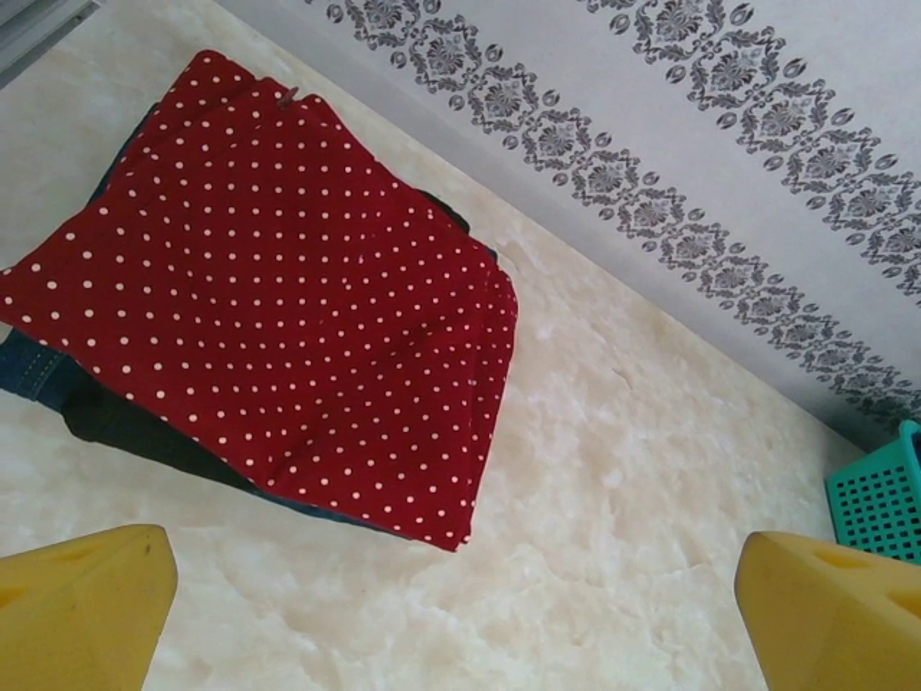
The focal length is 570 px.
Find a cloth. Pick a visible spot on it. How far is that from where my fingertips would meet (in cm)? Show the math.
Where the fingertips would meet: pixel (455, 557), depth ~ 9.4 cm
Cloth: pixel (269, 294), depth ~ 29.5 cm
Forward = object depth - fingertip depth = 29.5 - 9.4 = 20.1 cm
Right of the fingertips ~ -9.5 cm
Down from the fingertips ~ -6.3 cm
Distance = sqrt(forward**2 + right**2 + down**2) = sqrt(20.1**2 + (-9.5)**2 + (-6.3)**2) = 23.1 cm
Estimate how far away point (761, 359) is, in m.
0.661
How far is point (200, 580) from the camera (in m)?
0.291
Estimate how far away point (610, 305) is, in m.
0.570
